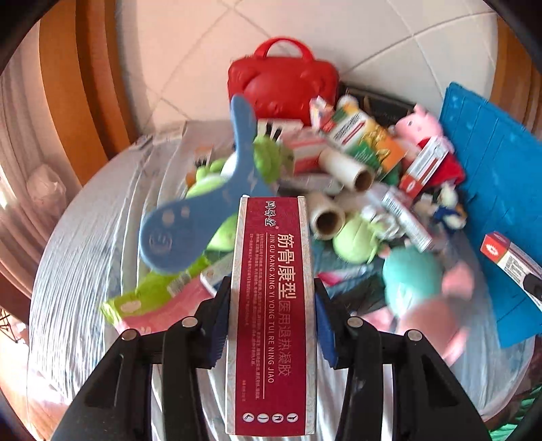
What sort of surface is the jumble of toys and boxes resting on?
They are on a surface covered with a pale grey, striped, slightly shiny cloth.
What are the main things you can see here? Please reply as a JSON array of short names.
["red box with Chinese writing", "black gripper fingers", "red bag with a handle", "blue paddle-shaped object", "plush toys", "cardboard tubes", "assorted boxes", "blue bin", "striped cloth"]
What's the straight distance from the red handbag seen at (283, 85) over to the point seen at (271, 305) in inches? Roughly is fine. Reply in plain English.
Between the red handbag seen at (283, 85) and the point seen at (271, 305), the distance is 20 in.
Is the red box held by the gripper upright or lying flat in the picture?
It appears upright, with its long side running up and down the picture.
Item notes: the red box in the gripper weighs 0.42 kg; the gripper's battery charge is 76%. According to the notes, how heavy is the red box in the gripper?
0.42 kg
